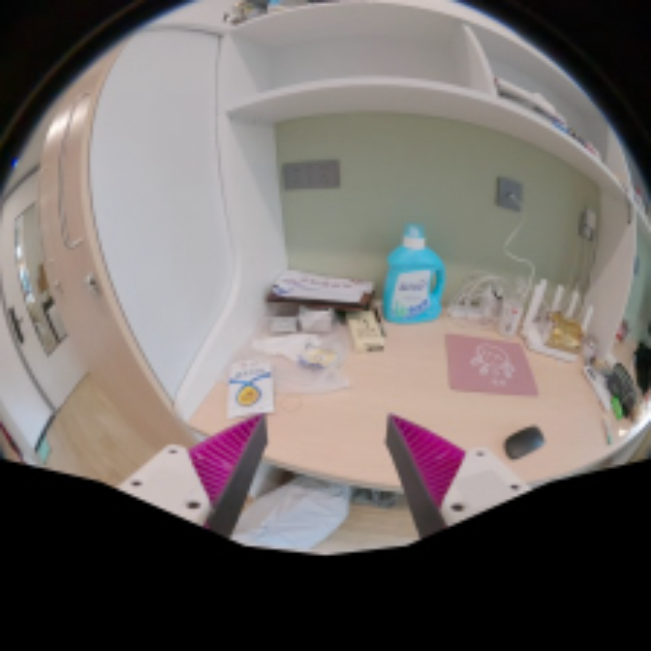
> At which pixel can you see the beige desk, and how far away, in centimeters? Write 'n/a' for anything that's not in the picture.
(350,422), 45.8 centimetres
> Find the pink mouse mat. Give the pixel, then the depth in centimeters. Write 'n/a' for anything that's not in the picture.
(486,364), 54.6 centimetres
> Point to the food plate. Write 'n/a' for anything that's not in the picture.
n/a
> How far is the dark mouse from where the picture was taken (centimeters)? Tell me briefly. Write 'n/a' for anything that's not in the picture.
The range from the camera to the dark mouse is 33.1 centimetres.
